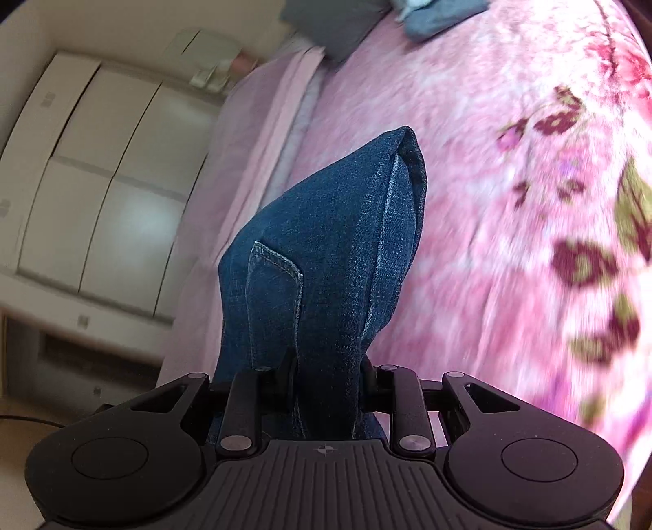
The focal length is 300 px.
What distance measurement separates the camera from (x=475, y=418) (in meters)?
0.062

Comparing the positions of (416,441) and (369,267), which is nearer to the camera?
(416,441)

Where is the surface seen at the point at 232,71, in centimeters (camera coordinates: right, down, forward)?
(-58.8, -132.1, 149.4)

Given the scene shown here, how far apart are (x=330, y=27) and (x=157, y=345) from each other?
2168 mm

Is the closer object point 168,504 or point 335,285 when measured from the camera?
point 168,504

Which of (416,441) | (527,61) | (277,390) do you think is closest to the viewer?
(416,441)

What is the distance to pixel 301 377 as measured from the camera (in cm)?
10.6

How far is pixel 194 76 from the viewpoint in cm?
159.6

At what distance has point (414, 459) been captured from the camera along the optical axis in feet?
0.177

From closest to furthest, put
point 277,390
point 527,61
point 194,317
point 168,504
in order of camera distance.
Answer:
point 168,504
point 277,390
point 527,61
point 194,317

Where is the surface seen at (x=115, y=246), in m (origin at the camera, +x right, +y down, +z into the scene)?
(-1.476, -0.263, 1.751)

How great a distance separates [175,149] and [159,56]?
0.725 metres

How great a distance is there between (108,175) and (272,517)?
2.362 m

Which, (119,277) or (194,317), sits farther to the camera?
(119,277)

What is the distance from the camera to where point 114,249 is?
1.754 metres

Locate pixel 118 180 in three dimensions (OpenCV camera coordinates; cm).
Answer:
(-145.4, -72.1, 168.2)

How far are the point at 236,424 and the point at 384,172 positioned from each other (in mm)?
88

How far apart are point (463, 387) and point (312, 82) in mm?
898

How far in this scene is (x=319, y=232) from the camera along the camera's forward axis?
10.4 cm

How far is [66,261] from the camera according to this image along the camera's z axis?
160.1 cm

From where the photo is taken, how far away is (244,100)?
80.0 centimetres

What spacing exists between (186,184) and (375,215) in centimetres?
221.8

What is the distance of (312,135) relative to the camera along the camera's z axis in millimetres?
778
